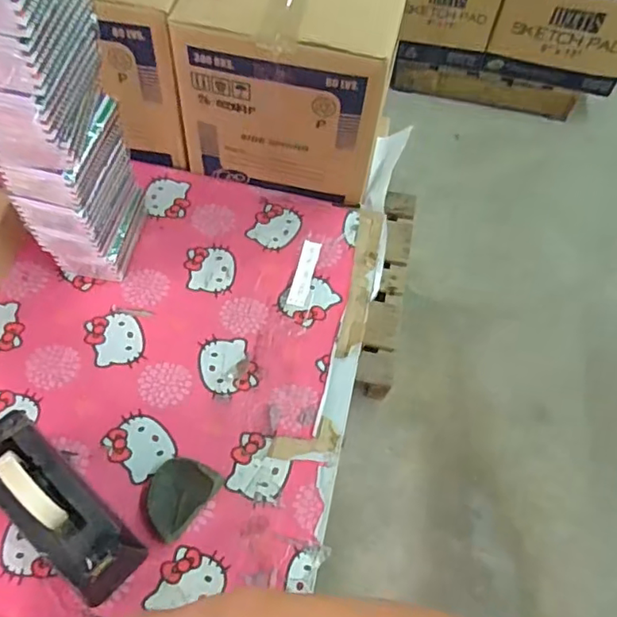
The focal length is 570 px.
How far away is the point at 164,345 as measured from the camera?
754mm

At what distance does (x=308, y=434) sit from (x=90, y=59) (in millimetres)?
486

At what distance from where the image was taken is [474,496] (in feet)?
4.560

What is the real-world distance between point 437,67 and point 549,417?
121.8 cm

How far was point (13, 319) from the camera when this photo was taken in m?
0.760

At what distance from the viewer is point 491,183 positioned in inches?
75.31

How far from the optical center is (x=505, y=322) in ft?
4.955

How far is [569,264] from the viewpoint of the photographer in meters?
1.743

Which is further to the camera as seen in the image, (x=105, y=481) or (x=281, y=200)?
(x=281, y=200)

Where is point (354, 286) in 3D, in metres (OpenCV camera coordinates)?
(0.066, -0.032, 0.821)

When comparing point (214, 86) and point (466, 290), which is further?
point (466, 290)

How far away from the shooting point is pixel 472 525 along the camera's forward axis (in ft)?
4.435

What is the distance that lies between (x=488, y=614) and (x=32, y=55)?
1.303m

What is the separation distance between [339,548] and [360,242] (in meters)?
0.731

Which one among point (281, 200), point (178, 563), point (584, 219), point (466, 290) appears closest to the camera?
point (178, 563)

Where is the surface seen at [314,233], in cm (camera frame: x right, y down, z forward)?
(0.9, -11.3, 86.2)

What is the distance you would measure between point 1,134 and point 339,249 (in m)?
0.465

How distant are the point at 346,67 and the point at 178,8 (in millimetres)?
219

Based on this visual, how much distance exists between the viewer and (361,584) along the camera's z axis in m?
1.209

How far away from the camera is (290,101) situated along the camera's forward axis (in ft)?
2.478

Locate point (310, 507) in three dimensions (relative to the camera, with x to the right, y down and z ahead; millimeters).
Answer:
(2, 233, 658)

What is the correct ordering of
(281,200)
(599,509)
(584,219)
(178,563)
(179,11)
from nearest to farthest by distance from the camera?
1. (178,563)
2. (179,11)
3. (281,200)
4. (599,509)
5. (584,219)

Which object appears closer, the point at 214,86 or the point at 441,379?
the point at 214,86
